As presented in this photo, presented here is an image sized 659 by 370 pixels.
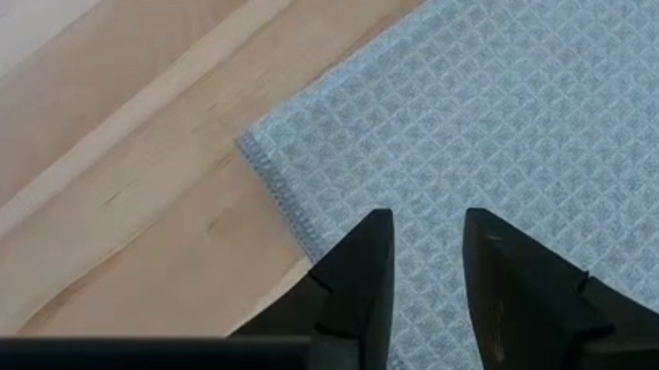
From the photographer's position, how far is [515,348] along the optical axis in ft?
0.240

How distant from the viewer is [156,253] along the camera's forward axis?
0.628 ft

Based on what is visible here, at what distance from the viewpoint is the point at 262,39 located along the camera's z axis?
208 mm

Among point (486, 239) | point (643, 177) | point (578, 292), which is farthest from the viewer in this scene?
point (643, 177)

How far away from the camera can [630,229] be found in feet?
0.548

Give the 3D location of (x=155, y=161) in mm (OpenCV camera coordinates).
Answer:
(-64, -9, 201)

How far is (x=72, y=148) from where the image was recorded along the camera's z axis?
0.208 m

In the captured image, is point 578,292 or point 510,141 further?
point 510,141

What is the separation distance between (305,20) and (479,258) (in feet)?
0.477

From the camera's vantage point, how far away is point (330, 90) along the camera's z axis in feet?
0.646

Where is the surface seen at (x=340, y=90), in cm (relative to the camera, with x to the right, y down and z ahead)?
(0.4, -3.6, 19.6)

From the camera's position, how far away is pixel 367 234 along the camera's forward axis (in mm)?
93

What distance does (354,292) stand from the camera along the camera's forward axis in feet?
0.233

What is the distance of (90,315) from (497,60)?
17.0 centimetres

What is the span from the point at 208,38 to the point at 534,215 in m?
0.141

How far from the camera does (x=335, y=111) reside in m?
0.195

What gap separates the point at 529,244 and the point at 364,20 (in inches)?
5.57

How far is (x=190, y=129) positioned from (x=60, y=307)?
0.075 meters

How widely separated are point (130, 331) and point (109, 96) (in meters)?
0.090

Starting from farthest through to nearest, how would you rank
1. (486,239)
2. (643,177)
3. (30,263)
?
(30,263), (643,177), (486,239)

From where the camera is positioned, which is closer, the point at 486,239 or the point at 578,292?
the point at 578,292

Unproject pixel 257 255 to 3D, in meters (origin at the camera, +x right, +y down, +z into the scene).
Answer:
(-0.024, 0.024, 0.185)

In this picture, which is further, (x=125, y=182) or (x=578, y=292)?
(x=125, y=182)
